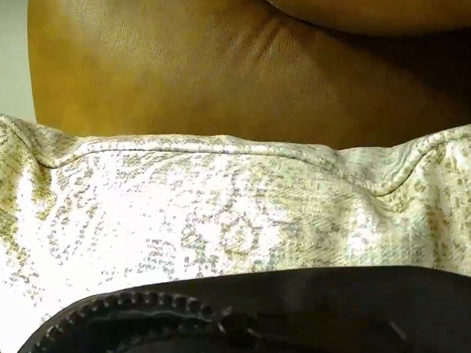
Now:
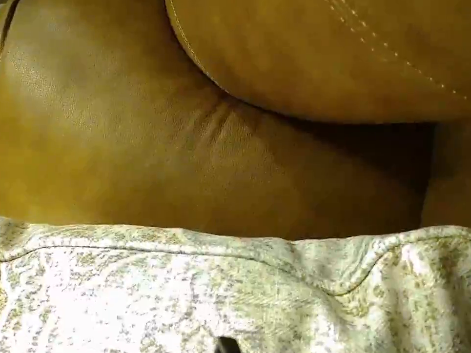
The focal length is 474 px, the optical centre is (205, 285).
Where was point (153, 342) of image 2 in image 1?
[193, 232]
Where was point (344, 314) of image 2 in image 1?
[384, 210]
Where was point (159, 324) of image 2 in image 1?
[200, 215]
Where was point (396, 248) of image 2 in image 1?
[440, 145]
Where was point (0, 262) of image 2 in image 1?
[50, 168]
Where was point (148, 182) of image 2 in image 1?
[195, 98]
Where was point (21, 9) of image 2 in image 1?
out of view
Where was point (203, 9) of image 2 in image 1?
out of view
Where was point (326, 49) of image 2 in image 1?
out of view
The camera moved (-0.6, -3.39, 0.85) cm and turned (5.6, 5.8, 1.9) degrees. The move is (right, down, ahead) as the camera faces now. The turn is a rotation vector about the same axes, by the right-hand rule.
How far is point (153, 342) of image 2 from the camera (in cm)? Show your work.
In image 1: (193, 232)
Lens distortion: small
Without the rotation = (193, 232) rotated by (-5.6, -5.8, -1.9) degrees = (144, 280)
Parallax in y = 280 - 342 = -62 px
Pixels from centre = 280 - 285 = -5 px
Depth = (focal length * move down - pixels from centre * move ahead) / parallax = (474 * (-3.39) - (-5) * 0.85) / (-62) = (-1606.86 - (-4.25)) / (-62) = -1602.61 / (-62) = 25.8 cm
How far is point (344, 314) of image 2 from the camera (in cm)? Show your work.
In image 1: (384, 210)
Lens distortion: small
Without the rotation = (384, 210) rotated by (-5.6, -5.8, -1.9) degrees = (328, 254)
Parallax in y = 254 - 314 = -60 px
Pixels from centre = 254 - 285 = -31 px
Depth = (focal length * move down - pixels from centre * move ahead) / parallax = (474 * (-3.39) - (-31) * 0.85) / (-60) = (-1606.86 - (-26.35)) / (-60) = -1580.51 / (-60) = 26.3 cm
